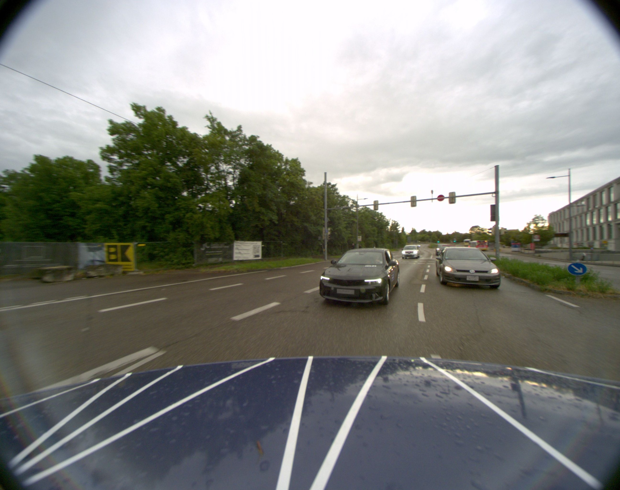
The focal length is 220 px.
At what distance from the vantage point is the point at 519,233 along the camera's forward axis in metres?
42.1

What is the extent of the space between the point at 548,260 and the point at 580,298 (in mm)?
30014

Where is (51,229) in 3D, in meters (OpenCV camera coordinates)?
(-28.65, -2.00, 24.04)

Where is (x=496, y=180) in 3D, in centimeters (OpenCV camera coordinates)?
(1467, -525, 1724)

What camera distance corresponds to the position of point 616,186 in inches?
1782

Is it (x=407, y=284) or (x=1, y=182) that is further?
(x=1, y=182)

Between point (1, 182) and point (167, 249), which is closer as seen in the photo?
point (167, 249)

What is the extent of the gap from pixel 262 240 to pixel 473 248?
7265 centimetres

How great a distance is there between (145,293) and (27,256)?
33.3ft

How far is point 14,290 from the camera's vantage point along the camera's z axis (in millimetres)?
9196

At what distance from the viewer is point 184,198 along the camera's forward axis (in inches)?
578

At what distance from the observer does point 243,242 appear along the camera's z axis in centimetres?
1999

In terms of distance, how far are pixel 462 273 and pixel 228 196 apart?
16.3m

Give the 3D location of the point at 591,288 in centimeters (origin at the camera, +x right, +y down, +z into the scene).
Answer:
(924, 134, 719)

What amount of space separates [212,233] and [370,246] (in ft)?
154

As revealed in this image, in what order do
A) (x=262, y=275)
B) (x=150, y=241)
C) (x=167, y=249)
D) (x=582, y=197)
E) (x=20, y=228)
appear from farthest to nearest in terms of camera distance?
1. (x=582, y=197)
2. (x=20, y=228)
3. (x=150, y=241)
4. (x=167, y=249)
5. (x=262, y=275)

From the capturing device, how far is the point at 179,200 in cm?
1691

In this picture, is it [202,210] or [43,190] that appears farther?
[43,190]

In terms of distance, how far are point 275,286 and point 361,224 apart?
48294 millimetres

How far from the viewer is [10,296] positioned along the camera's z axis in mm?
8097

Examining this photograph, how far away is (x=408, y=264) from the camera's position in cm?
2016

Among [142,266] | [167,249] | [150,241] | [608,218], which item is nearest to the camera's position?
[142,266]

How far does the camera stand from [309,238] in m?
28.1
